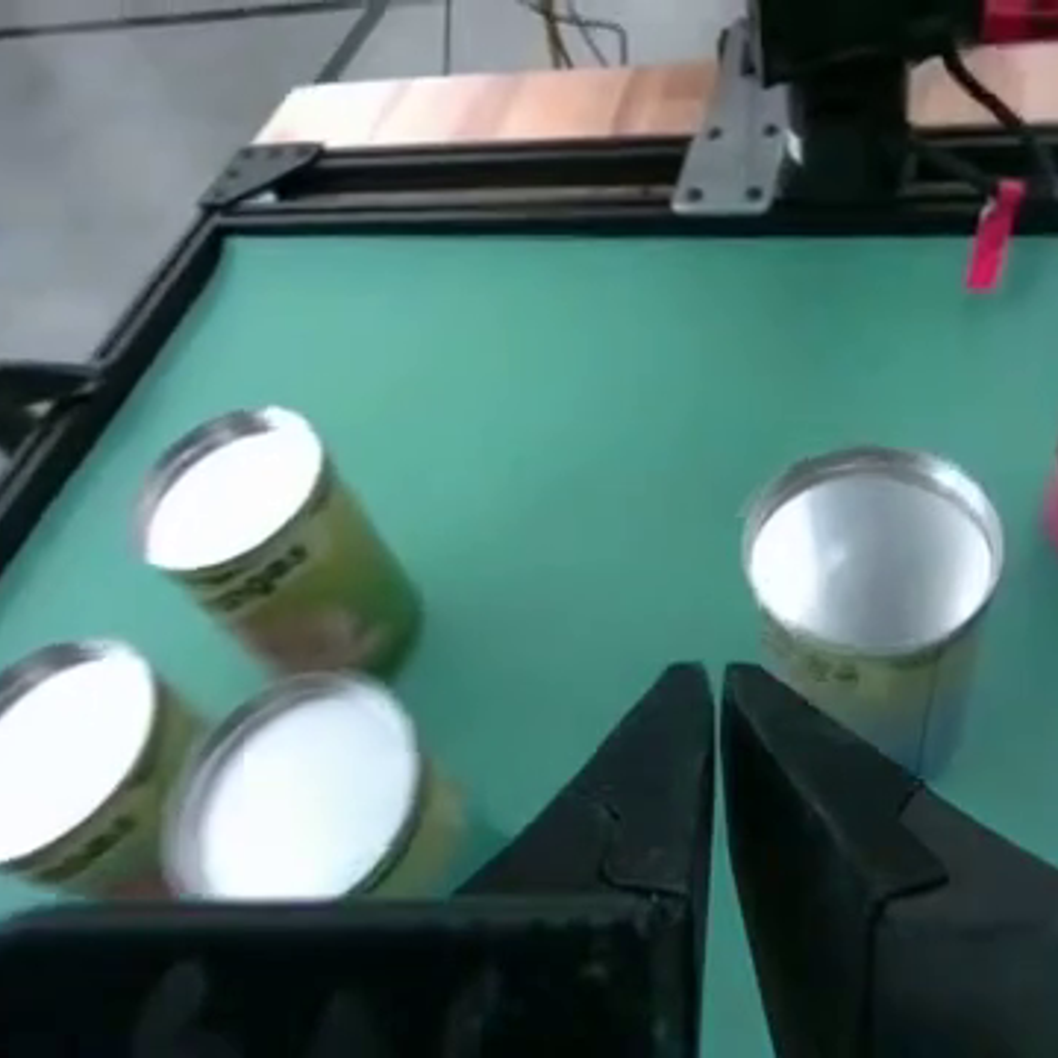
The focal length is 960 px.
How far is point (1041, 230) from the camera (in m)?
0.44
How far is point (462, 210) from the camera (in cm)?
52.1
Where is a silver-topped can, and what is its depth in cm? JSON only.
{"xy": [69, 747], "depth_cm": 26.1}
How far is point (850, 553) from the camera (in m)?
0.25
